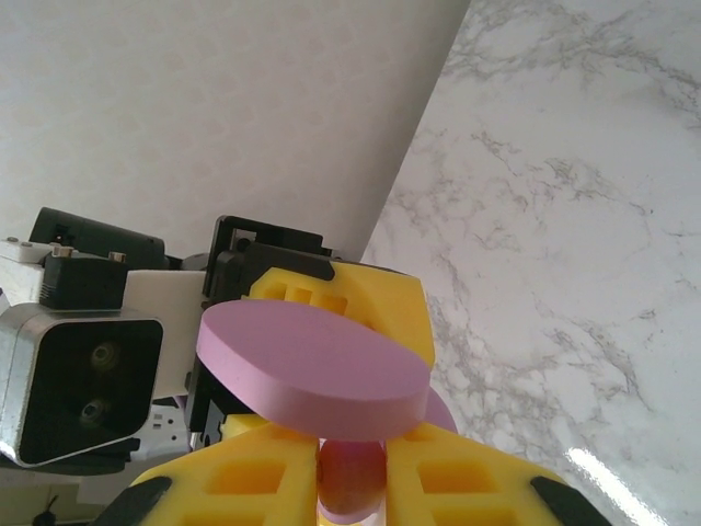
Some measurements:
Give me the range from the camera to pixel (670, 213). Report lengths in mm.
366 millimeters
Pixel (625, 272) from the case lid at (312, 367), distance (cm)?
40.1 centimeters
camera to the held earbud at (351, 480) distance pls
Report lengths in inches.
3.3 inches
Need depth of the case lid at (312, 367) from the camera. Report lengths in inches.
3.2 inches
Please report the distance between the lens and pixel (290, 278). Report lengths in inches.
5.4 inches
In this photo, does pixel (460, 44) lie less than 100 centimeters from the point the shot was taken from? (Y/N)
Y
